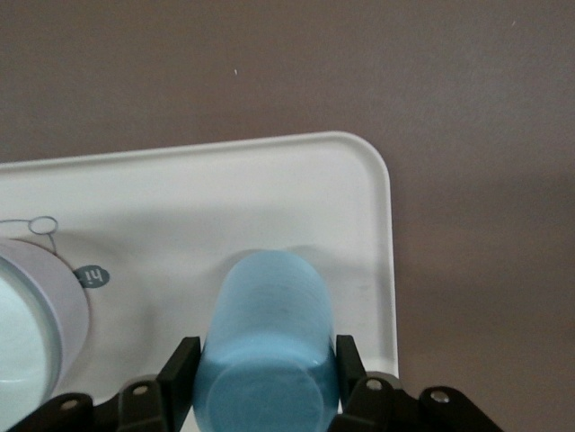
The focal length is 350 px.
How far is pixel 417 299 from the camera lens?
0.770 ft

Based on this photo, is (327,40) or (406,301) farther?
(406,301)

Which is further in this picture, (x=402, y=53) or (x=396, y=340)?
(x=396, y=340)

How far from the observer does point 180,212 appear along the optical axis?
224 millimetres

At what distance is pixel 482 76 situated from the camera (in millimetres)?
212

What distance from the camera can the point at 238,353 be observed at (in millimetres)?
125

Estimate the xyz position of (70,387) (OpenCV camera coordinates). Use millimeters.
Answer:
(-153, 116, 240)

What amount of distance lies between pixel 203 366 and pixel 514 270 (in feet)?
0.69

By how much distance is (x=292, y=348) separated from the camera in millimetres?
126

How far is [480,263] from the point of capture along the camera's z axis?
231 millimetres

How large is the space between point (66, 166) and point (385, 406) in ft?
0.74

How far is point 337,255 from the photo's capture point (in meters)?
0.23

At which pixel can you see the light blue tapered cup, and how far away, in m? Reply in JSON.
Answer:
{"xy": [266, 352], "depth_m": 0.124}

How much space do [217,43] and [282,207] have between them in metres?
0.11

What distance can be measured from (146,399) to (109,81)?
0.19m

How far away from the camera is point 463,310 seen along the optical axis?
0.24 m

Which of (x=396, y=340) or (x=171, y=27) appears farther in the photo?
(x=396, y=340)

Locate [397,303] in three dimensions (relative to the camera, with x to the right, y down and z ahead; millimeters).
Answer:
(73, 57, 235)
